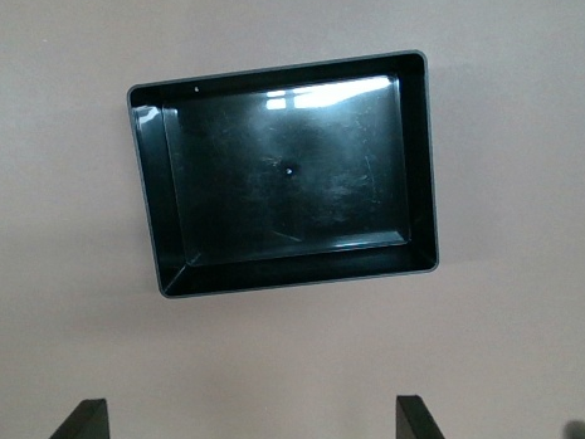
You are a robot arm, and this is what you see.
* **estimated depth of pixel (193, 320):** 665 millimetres
* **estimated depth of pixel (566, 183):** 619 millimetres
* **pixel (48, 49) depth estimate:** 605 millimetres
* **pixel (3, 113) distance to camera:** 620 millimetres
* **pixel (256, 264) depth:** 632 millimetres
